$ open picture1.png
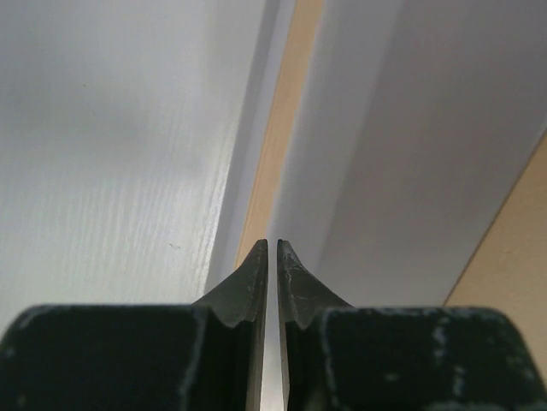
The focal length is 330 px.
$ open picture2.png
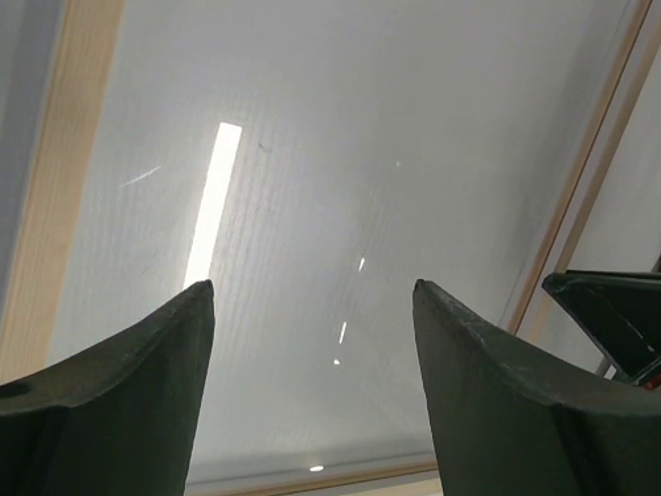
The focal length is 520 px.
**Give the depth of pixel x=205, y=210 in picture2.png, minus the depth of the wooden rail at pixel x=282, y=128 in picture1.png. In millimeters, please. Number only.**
38

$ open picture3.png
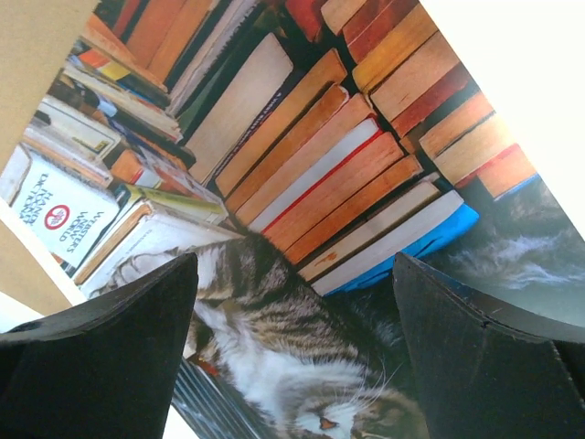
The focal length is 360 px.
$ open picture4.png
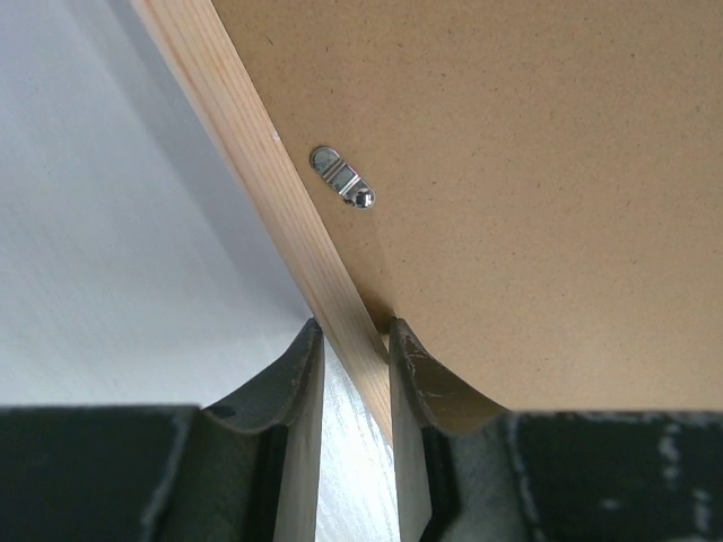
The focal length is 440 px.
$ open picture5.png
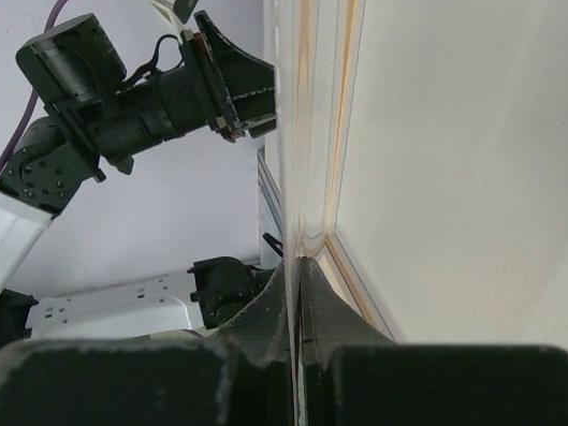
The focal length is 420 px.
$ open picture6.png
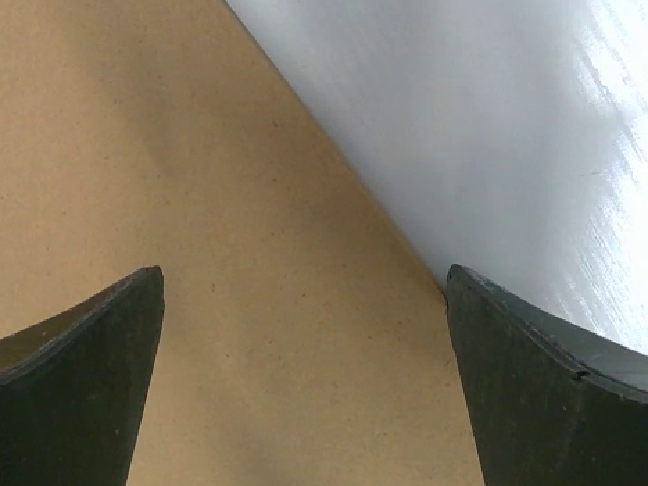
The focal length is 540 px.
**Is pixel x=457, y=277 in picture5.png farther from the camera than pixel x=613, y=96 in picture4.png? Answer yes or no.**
Yes

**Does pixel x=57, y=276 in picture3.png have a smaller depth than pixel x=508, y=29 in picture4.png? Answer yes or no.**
No

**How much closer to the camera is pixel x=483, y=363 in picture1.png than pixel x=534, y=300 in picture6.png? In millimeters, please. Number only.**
139

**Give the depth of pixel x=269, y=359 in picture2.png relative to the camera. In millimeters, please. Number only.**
283

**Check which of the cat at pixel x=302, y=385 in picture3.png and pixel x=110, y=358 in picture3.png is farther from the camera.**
cat at pixel x=302, y=385 in picture3.png

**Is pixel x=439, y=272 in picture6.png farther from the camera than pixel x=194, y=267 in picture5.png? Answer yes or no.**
No

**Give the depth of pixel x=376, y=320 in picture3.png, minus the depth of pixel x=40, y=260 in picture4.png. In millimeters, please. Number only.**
60

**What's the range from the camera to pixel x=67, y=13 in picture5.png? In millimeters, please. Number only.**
591

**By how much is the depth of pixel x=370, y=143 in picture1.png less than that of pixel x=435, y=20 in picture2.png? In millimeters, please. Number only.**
39

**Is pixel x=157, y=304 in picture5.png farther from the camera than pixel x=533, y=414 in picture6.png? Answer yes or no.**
Yes

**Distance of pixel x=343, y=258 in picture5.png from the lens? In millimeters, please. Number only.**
424

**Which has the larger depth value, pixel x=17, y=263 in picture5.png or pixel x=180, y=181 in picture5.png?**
pixel x=180, y=181 in picture5.png

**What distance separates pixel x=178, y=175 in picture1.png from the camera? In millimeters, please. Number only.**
181

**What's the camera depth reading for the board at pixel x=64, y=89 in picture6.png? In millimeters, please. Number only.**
199

